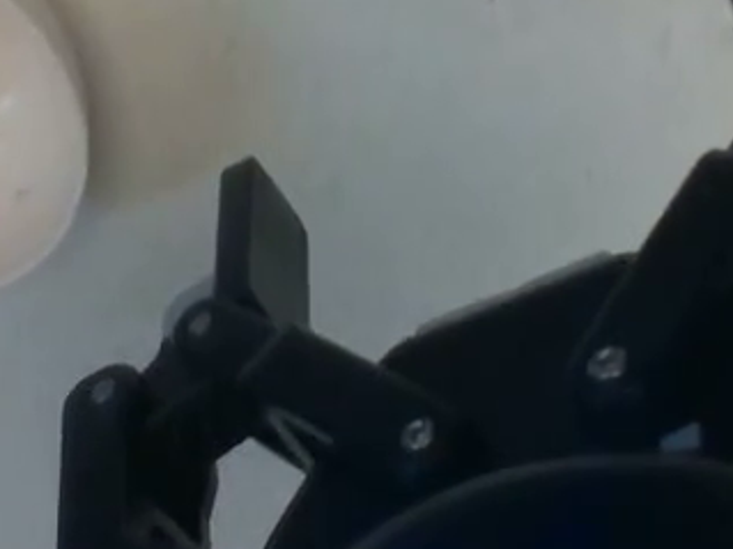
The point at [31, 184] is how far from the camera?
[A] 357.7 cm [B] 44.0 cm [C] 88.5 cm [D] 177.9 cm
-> B
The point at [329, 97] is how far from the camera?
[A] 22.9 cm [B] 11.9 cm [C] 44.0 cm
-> C
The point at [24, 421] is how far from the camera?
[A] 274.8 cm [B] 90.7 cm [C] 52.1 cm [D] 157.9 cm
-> C
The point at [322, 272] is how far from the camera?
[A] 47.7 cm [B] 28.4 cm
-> A
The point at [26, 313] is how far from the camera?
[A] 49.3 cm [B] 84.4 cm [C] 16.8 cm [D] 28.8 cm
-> A
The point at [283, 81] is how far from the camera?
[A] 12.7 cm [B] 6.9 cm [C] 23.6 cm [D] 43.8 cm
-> D
